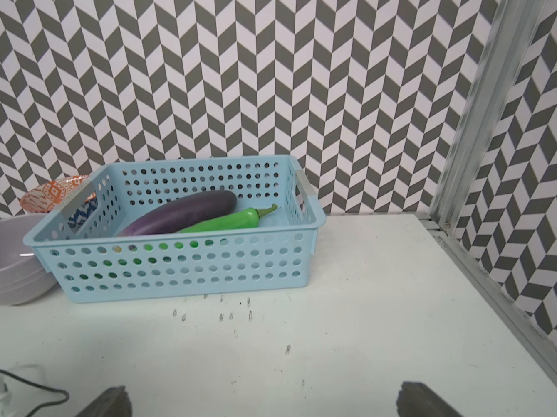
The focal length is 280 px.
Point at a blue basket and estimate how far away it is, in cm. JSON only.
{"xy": [172, 267], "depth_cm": 28.9}
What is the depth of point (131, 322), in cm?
28.9
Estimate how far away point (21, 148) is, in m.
0.457
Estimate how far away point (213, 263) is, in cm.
29.0
